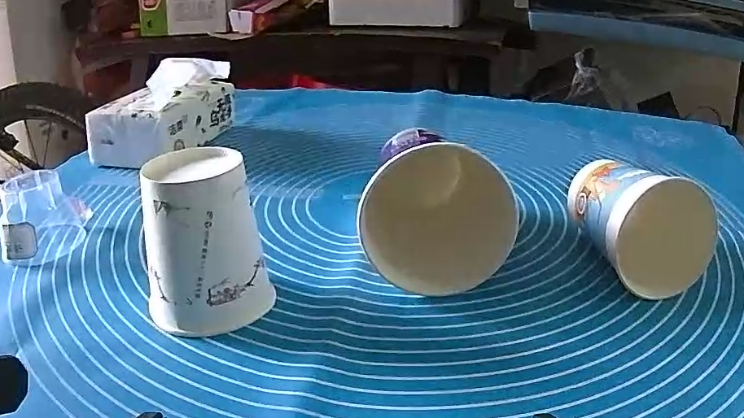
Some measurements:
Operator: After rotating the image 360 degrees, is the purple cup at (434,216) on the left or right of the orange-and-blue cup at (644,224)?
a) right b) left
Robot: b)
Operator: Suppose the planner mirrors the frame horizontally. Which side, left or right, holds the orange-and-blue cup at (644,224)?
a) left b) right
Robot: a)
